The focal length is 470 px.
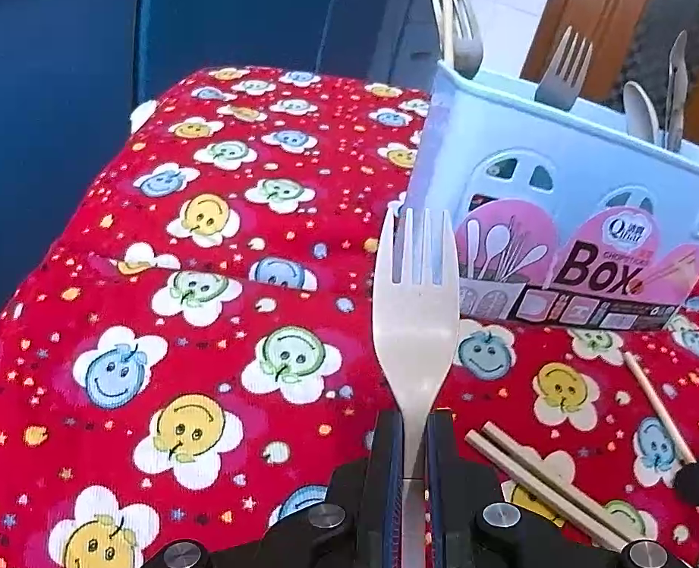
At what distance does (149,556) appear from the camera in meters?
0.122

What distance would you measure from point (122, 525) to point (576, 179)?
0.222 metres

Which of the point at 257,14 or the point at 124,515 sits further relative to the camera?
the point at 257,14

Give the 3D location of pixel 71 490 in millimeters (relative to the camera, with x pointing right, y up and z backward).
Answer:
(-99, -69, -130)

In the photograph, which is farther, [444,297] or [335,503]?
[444,297]

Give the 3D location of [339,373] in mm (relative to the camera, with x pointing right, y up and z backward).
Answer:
(-4, -36, -188)

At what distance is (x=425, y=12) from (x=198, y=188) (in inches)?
49.24

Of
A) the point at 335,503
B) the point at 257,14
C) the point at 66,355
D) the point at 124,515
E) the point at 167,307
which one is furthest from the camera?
the point at 257,14

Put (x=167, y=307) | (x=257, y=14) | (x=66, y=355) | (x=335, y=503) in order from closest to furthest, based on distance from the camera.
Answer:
(x=335, y=503) < (x=66, y=355) < (x=167, y=307) < (x=257, y=14)

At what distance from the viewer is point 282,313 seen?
209 mm

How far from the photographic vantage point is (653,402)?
191mm

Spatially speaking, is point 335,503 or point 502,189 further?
point 502,189

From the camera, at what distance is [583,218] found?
19.4 cm

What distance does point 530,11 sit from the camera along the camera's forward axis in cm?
127.2

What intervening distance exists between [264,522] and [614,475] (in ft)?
0.467

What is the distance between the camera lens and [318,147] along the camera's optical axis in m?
0.332

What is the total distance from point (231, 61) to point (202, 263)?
24.74 inches

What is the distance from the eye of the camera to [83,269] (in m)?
0.206

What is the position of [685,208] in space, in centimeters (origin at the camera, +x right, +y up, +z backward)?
(16.7, 4.1, -19.0)

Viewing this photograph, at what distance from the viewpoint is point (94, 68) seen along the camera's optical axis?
50.9cm

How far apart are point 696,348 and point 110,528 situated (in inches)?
12.54

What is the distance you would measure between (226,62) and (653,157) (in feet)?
2.370

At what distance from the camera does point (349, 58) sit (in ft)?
3.414
